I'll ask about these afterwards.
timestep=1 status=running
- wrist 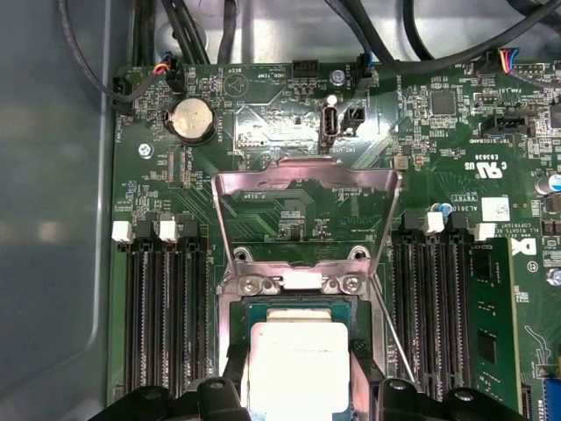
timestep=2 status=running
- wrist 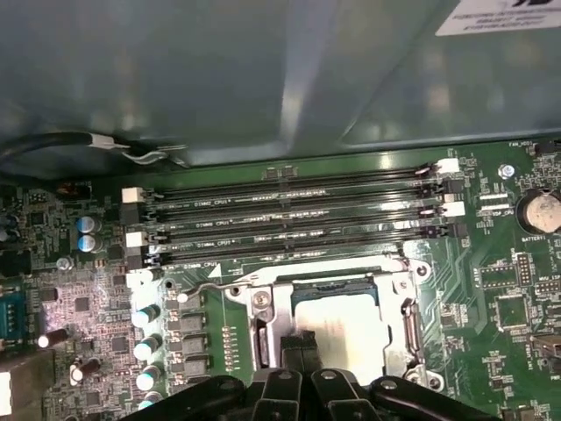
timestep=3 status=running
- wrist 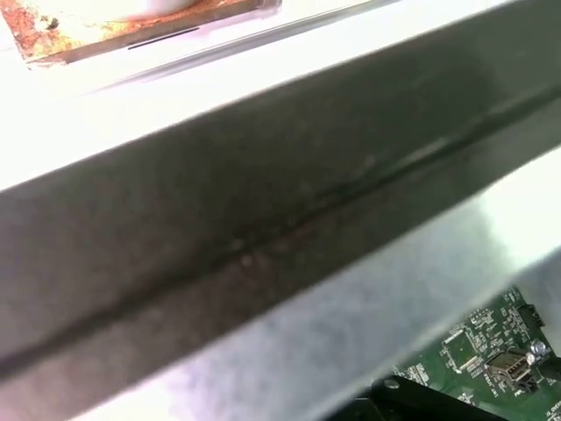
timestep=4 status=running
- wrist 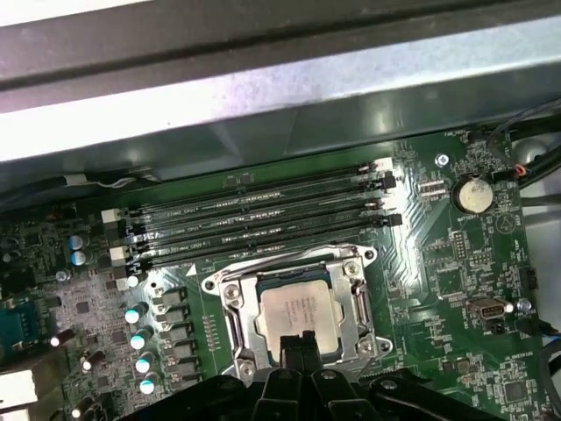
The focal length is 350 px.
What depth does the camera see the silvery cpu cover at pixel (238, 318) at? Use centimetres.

approximately 19.8 centimeters

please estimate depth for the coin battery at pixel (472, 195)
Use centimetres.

approximately 19.8 centimeters

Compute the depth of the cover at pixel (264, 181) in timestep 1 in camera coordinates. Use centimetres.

approximately 16.7 centimeters

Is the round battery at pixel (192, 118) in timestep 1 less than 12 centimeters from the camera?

no

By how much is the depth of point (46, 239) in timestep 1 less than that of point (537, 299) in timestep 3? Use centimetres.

8.6 centimeters

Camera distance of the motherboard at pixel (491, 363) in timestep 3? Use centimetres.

approximately 18.0 centimeters

